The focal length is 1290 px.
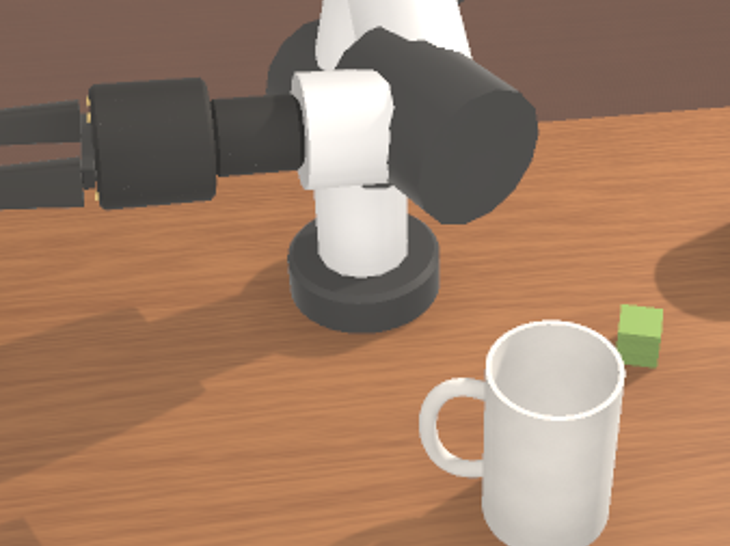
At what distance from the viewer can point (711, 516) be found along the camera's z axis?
29.54 inches

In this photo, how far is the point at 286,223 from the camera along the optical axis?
3.191 feet

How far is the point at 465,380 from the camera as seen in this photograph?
2.319ft

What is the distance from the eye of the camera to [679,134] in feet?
3.411

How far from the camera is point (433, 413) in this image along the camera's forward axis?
2.363 feet

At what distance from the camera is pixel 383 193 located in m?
0.829

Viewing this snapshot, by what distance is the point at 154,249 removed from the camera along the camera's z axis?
956 millimetres

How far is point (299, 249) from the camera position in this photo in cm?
89.5

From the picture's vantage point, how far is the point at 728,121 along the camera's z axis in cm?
105.1
